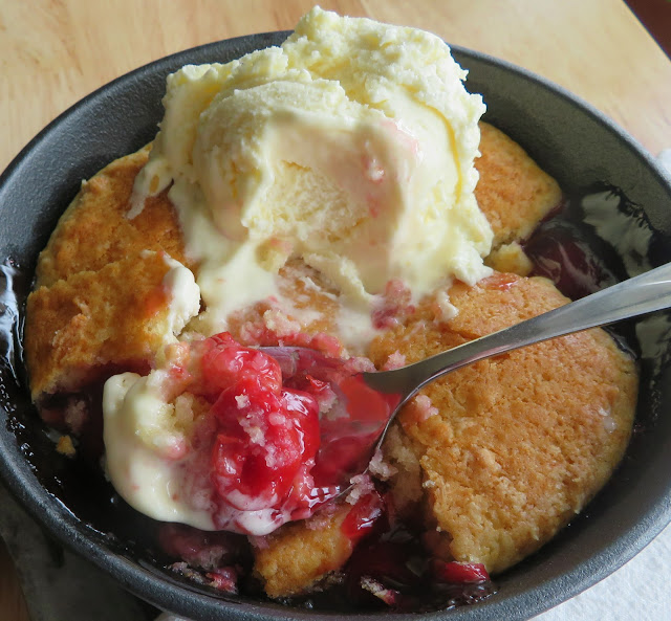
**how wide would u say the cobbler crust at (x=441, y=455) is**
5.8 inches

**how wide would u say the ice cream scoop at (x=324, y=164) is**
3.4 inches

**how wide would u say the golden brown biscuit at (x=507, y=423) is**
2.7 inches

